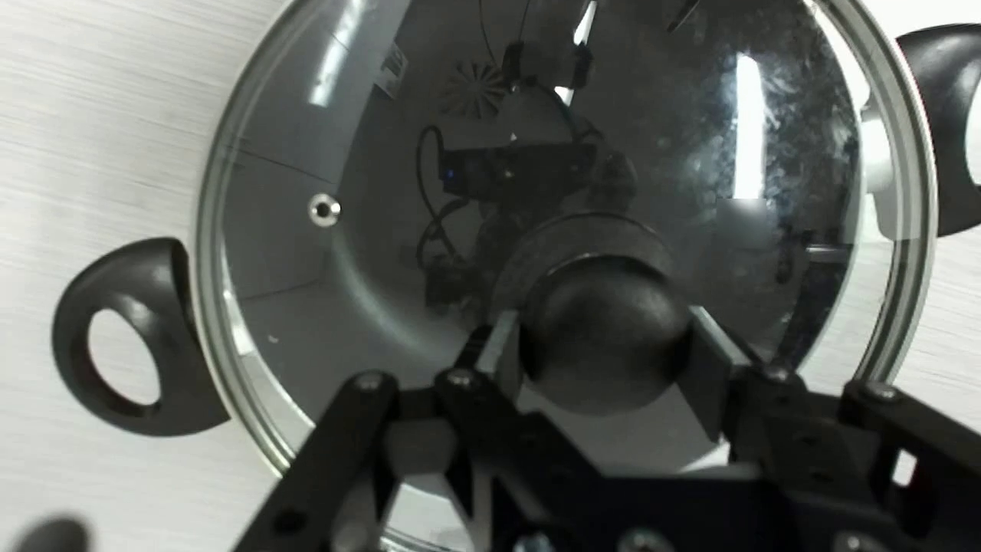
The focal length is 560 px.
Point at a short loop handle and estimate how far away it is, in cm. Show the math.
Location: (180, 376)
Edges: (106, 253), (154, 436)
Size in pixels = √((154 - 106)² + (436 - 253)²) = 189 px
Real size ≈ 7.9 cm
Distance from the camera = focal length · real size / size in pixels = 560 · 7.9 / 189 = 23.4 cm
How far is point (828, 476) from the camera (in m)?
0.087
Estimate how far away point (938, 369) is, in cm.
36.8
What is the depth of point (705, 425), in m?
0.142
